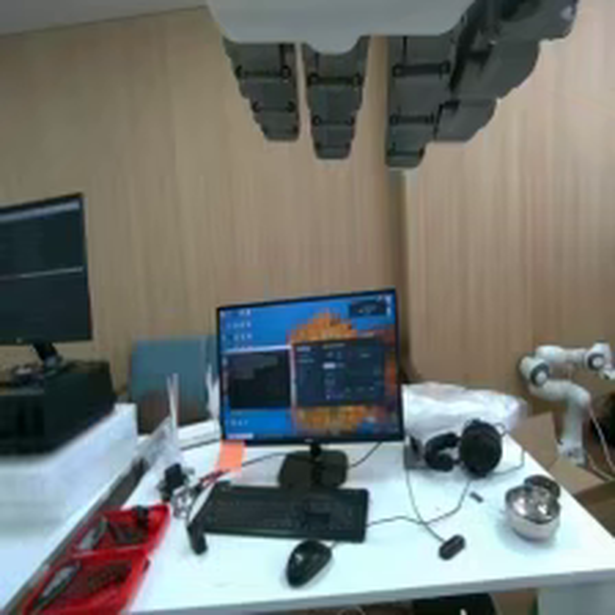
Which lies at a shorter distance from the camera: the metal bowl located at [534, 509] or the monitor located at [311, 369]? The metal bowl
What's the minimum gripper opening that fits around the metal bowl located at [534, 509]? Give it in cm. 9.4 cm
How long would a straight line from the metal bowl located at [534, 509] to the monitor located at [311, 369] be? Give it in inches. 23.7 in
